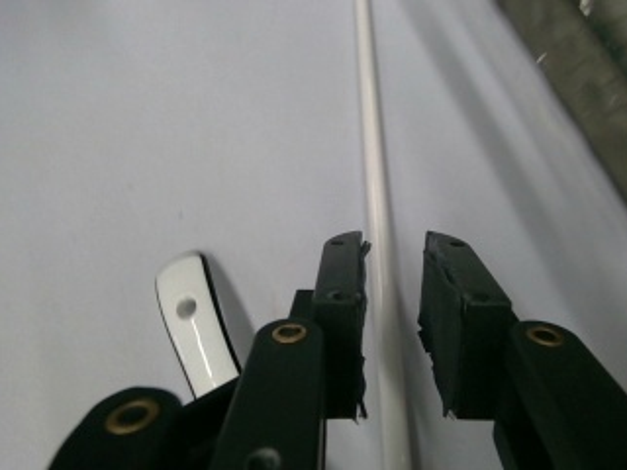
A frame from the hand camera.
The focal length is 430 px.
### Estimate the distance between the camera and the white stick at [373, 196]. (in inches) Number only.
5.4

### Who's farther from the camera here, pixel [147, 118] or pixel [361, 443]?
pixel [147, 118]

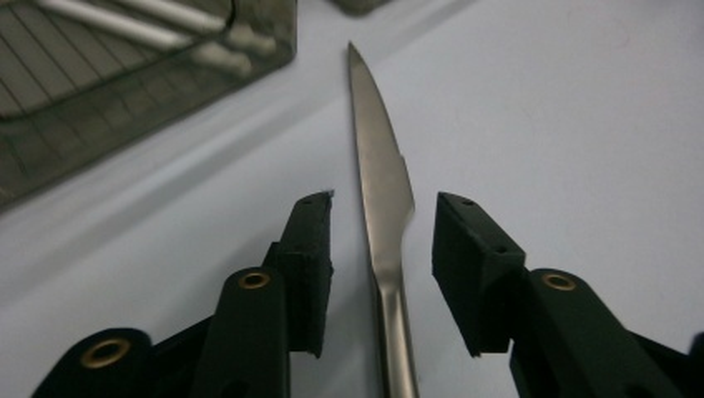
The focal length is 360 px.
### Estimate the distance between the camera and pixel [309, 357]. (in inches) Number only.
4.6

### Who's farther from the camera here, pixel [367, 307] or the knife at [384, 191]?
knife at [384, 191]

